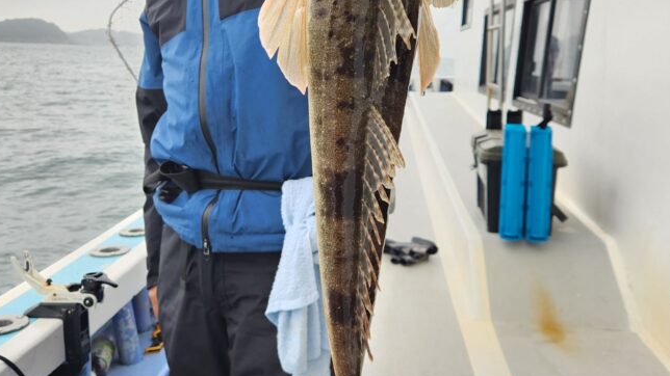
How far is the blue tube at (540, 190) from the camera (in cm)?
226.9
